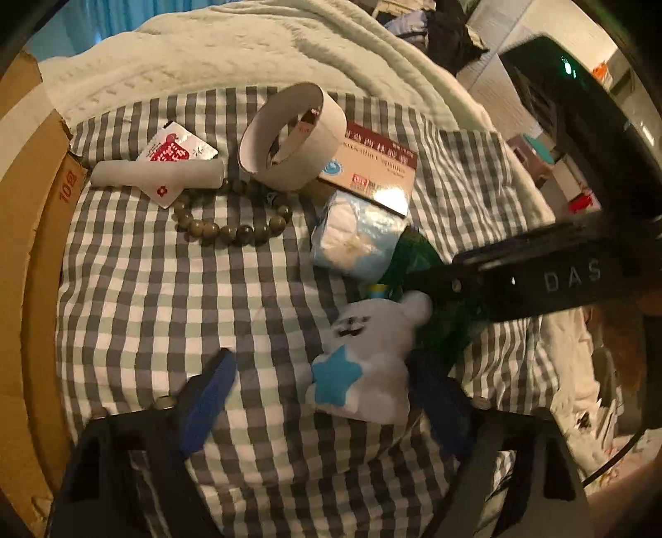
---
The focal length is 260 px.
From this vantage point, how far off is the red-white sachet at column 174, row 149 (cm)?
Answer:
In camera coordinates, the red-white sachet at column 174, row 149 has a depth of 15.8 centimetres.
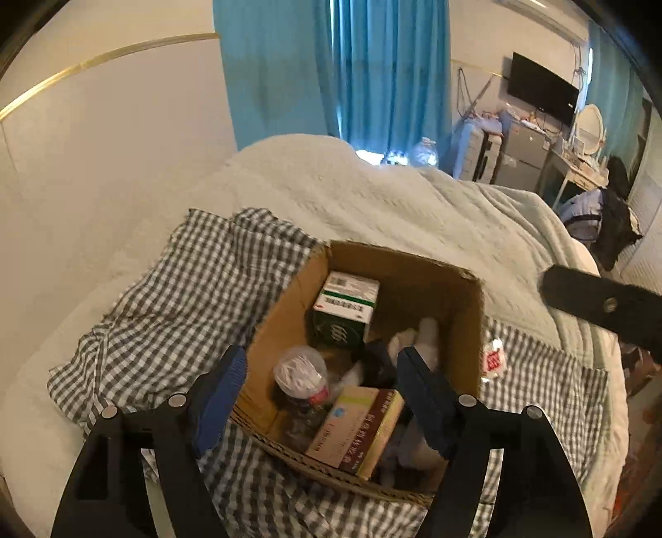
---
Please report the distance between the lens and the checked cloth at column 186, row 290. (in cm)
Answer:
From the lens, the checked cloth at column 186, row 290 is about 39.7 centimetres away.
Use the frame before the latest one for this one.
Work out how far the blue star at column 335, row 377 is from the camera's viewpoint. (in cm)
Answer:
Relative to the camera, the blue star at column 335, row 377 sits at a depth of 9.9 centimetres.
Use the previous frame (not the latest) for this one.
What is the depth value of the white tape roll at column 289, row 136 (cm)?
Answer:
The distance from the camera to the white tape roll at column 289, row 136 is 16.8 centimetres.
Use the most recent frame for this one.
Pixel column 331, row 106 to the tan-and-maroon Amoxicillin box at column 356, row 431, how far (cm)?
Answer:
From pixel column 331, row 106 to the tan-and-maroon Amoxicillin box at column 356, row 431 it is 204.8 centimetres.
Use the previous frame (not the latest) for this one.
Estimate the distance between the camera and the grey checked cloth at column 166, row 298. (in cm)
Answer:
The grey checked cloth at column 166, row 298 lies at roughly 13.2 centimetres from the camera.
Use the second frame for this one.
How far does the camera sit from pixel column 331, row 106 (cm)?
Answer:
The camera sees pixel column 331, row 106 at a depth of 161.8 centimetres.
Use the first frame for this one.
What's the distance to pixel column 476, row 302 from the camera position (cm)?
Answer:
The estimated depth of pixel column 476, row 302 from the camera is 11.5 centimetres.
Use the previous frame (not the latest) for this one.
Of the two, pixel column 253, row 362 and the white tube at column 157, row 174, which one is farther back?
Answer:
Looking at pixel column 253, row 362 and the white tube at column 157, row 174, the one further back is the white tube at column 157, row 174.
